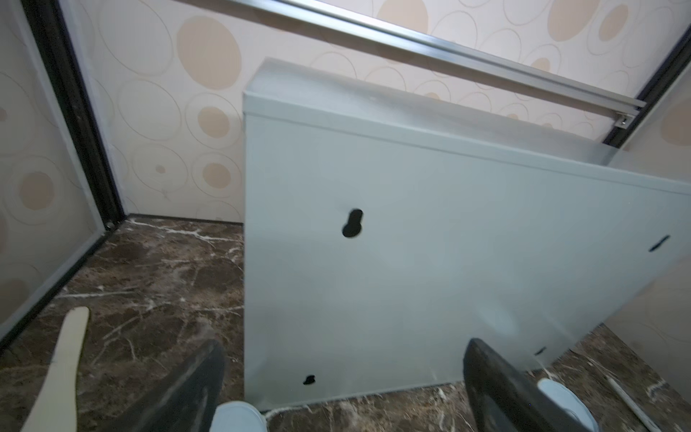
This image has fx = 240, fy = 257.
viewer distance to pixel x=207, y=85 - 45.6 centimetres.
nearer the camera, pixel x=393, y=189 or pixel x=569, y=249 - Pixel x=393, y=189.
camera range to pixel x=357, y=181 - 15.4 centimetres.
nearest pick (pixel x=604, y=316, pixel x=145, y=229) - Pixel x=604, y=316.
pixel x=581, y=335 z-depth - 39.3 centimetres.
